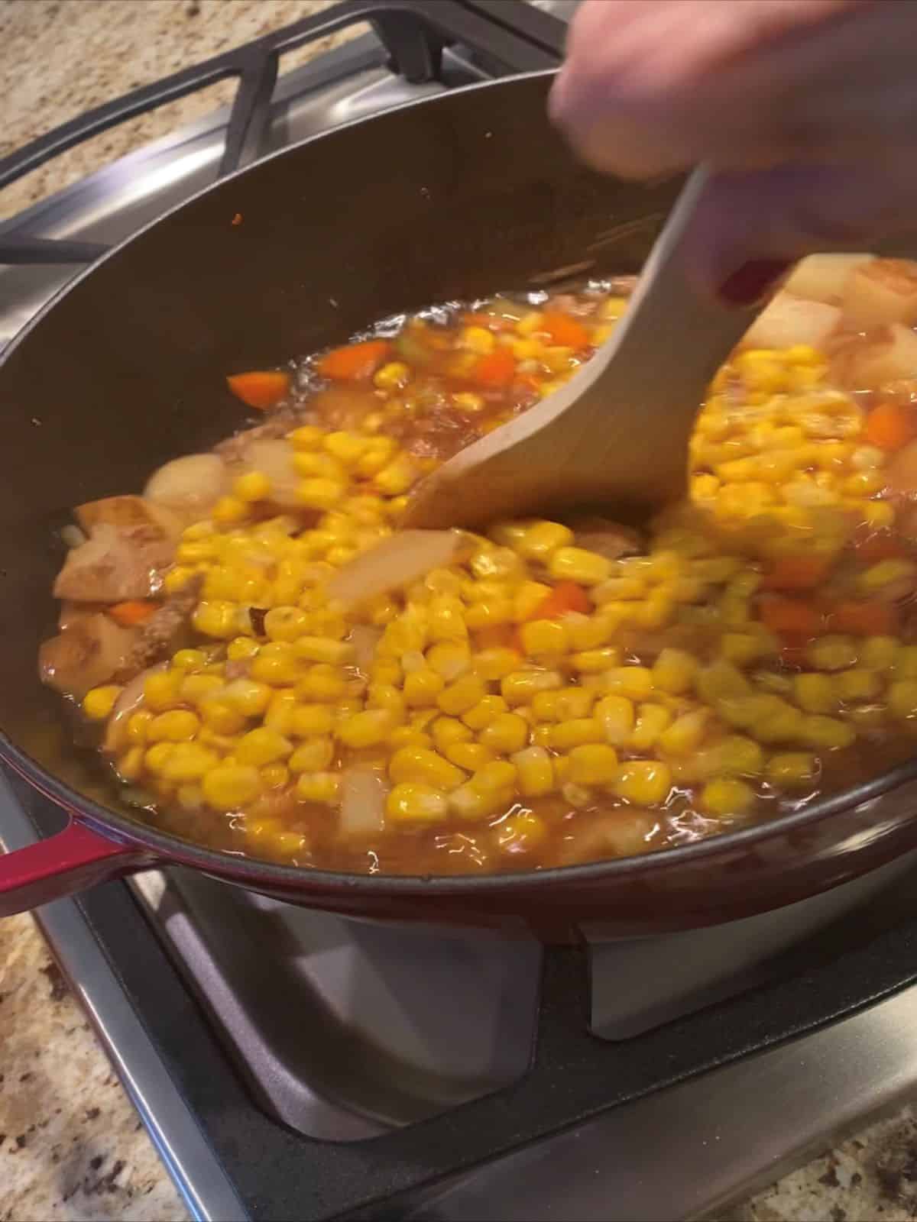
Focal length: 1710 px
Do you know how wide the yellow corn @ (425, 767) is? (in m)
approx. 0.007 m
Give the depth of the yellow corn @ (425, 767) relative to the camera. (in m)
approx. 0.377 m
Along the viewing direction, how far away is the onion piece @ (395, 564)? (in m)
approx. 0.417 m
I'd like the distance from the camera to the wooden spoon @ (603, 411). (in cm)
approx. 38.6 cm
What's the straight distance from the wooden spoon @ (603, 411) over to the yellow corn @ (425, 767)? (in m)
approx. 0.089 m
